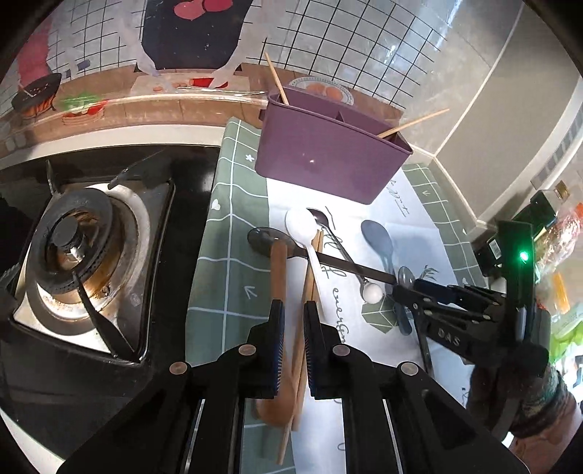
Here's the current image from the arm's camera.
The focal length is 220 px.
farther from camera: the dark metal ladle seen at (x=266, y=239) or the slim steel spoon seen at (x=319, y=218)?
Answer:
The slim steel spoon
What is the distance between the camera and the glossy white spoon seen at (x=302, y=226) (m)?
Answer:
0.254 m
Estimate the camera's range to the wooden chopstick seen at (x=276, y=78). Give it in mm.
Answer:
231 mm
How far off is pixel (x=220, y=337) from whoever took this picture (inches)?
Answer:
6.1 in
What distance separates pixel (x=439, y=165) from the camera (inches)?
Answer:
16.2 in
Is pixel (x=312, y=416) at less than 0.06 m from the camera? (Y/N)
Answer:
N
